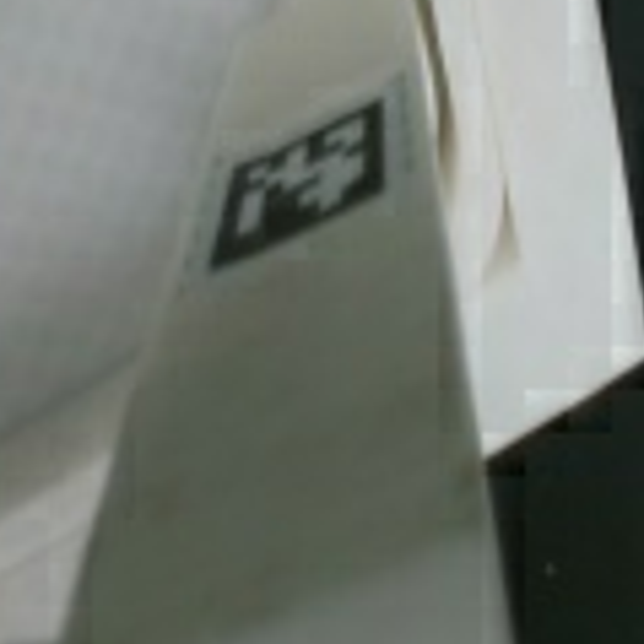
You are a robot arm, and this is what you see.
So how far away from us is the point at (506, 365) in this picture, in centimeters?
~16.9cm

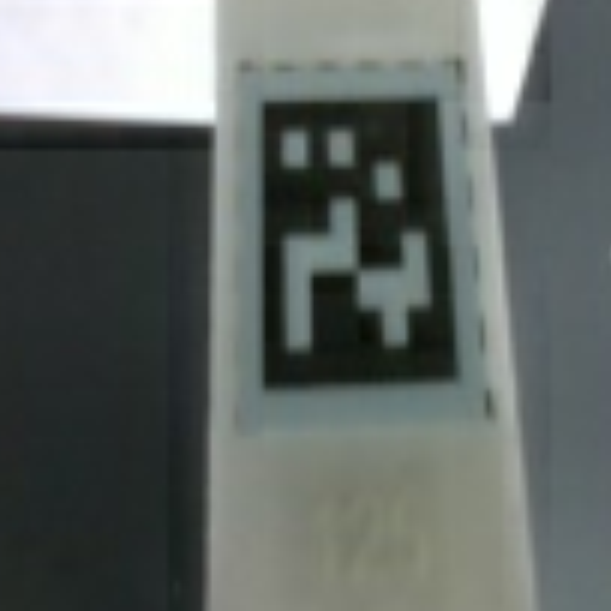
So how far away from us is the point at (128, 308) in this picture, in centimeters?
~25.5cm

